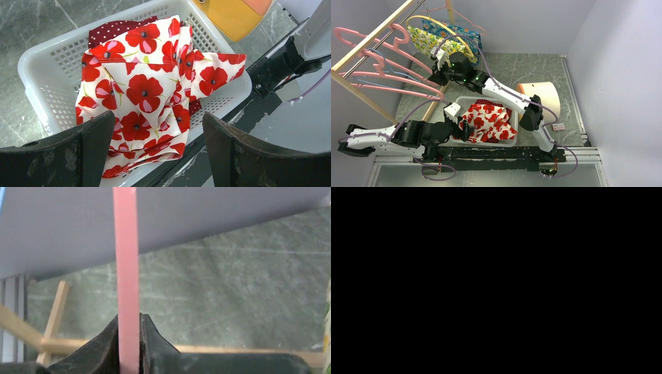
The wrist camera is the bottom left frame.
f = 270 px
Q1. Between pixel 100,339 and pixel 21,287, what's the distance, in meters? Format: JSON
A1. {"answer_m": 0.525}

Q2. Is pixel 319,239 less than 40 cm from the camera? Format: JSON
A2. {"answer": false}

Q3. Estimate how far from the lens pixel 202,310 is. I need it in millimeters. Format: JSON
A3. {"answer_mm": 498}

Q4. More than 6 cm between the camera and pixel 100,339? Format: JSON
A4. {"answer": true}

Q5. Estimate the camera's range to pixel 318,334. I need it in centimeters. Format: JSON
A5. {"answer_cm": 46.6}

